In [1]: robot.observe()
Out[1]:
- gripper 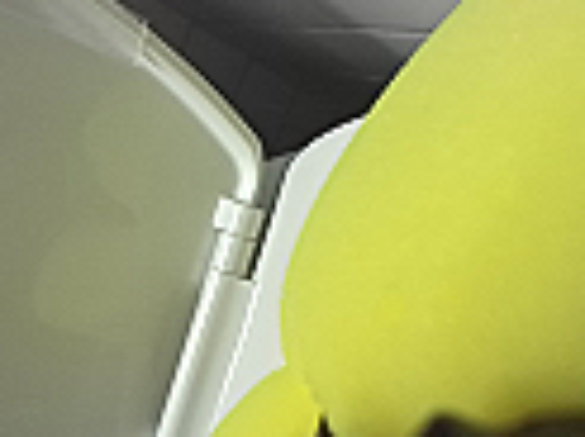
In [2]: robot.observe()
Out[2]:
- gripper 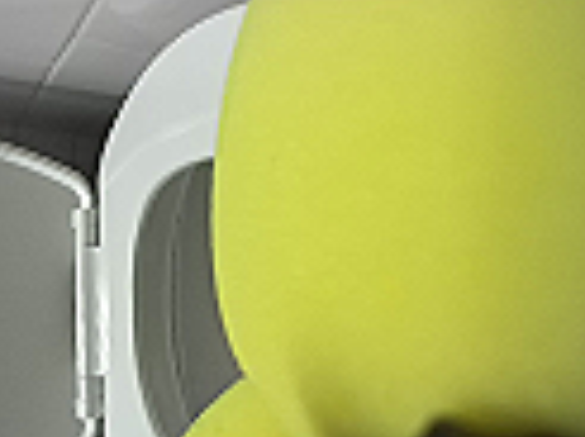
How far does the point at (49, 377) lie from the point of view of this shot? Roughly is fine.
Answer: 17 inches
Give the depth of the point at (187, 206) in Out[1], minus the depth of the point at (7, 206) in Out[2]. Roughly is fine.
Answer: -7 inches
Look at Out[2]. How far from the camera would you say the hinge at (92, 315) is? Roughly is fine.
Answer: 17 inches
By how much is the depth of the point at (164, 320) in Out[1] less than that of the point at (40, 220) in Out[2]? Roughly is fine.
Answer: 7 inches
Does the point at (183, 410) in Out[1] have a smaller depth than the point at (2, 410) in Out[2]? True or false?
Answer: True
